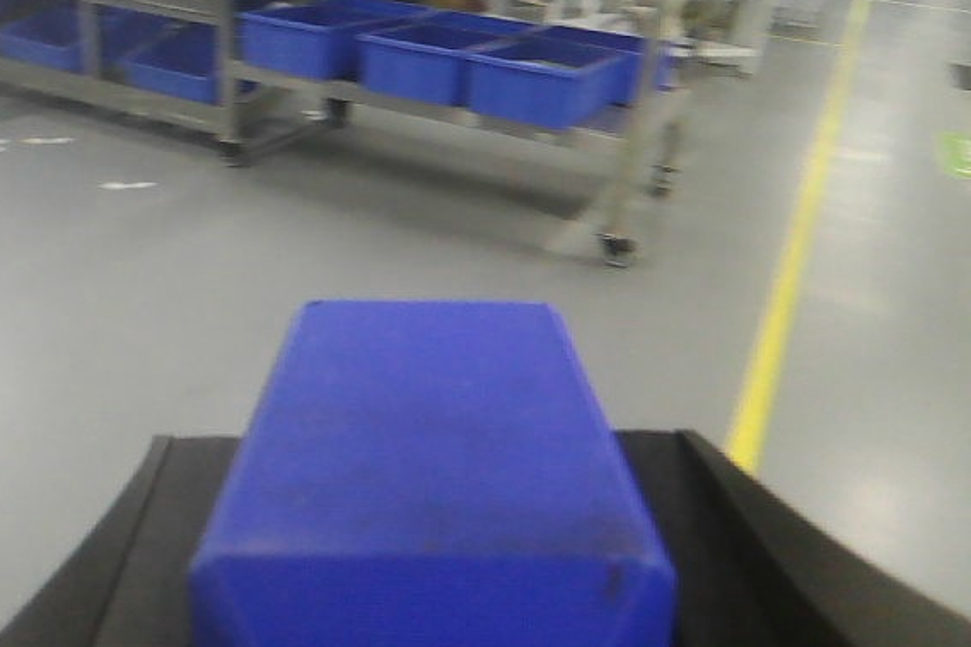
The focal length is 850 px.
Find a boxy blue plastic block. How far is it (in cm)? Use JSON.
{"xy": [430, 528], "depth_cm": 7.6}
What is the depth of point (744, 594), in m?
0.086
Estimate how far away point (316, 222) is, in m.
2.629
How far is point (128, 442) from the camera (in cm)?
168.1
